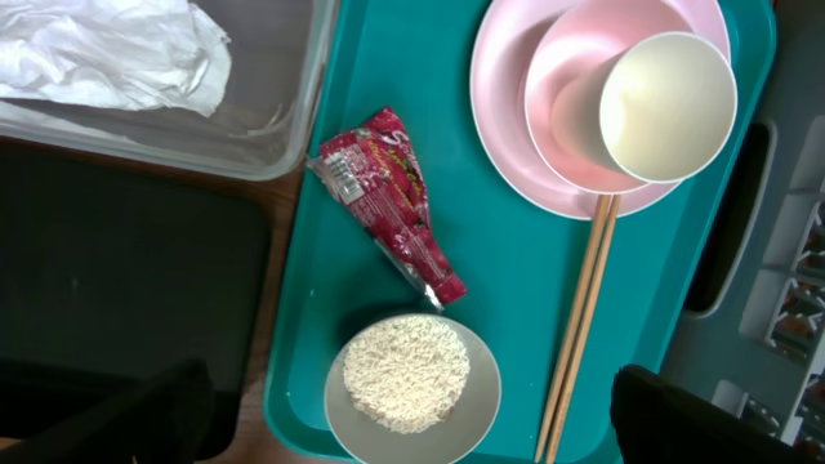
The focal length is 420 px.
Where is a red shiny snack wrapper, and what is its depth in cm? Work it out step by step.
Pixel: (365, 165)
Opposite edges: (348, 132), (446, 303)
Size in the image = √((446 − 348)² + (303 − 132)²) = 197 px
Physical size ≈ 12.9 cm
Distance from the camera = focal length × physical size ÷ size in the image = 420 × 12.9 ÷ 197 = 27.5 cm
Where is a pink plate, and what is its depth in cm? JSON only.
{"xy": [520, 19], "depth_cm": 27.9}
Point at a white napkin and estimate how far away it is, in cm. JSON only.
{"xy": [105, 53], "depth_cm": 23.4}
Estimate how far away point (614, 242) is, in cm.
32.7
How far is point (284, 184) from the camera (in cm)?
29.2
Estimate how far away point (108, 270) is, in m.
0.289
